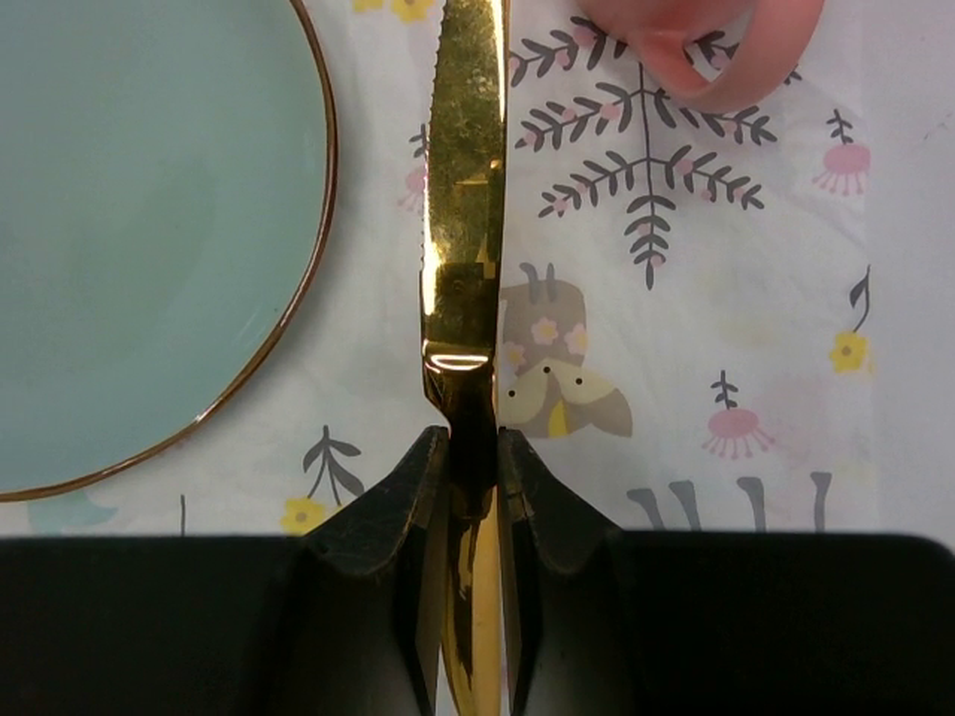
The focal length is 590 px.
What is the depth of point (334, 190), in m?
0.172
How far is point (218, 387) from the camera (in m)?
0.169
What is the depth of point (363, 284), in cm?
18.9
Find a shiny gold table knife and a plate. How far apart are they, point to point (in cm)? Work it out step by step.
Shiny gold table knife: at (469, 105), depth ≈ 13.0 cm
Plate: at (167, 127), depth ≈ 18.5 cm
Gap across the image ≈ 9.7 cm
Depth gap = 18.5 - 13.0 = 5.5 cm
Distance = √(gap across the image² + depth gap²) = √(9.7² + 5.5²) = 11.2 cm
